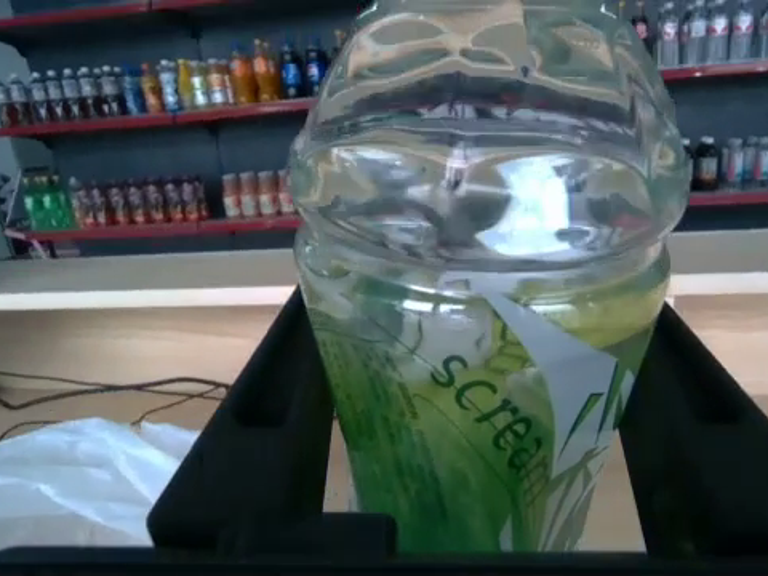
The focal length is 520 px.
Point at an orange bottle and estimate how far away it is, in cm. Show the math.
Pixel: (264, 64)
Opposite edges: (260, 40), (272, 99)
Span in the image = √((272 − 260)² + (99 − 40)²) = 60 px
Actual span ≈ 22.4 cm
Depth = focal length × actual span ÷ span in the image = 520 × 22.4 ÷ 60 = 194.1 cm
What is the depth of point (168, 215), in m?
2.02
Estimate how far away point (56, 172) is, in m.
2.12
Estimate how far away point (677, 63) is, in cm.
198.4
